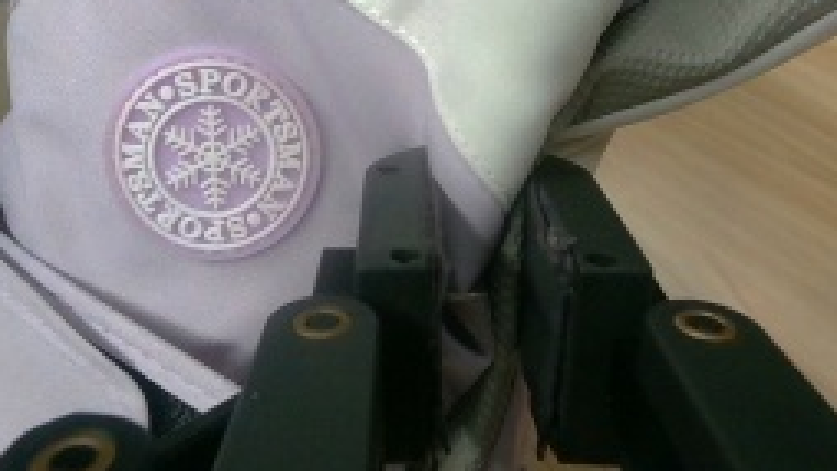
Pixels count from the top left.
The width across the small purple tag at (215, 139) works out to 1.1 in.
